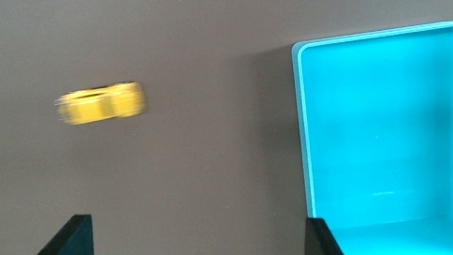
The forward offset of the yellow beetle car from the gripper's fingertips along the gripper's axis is 0.342 m.
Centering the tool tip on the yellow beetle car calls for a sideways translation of 0.131 m left.
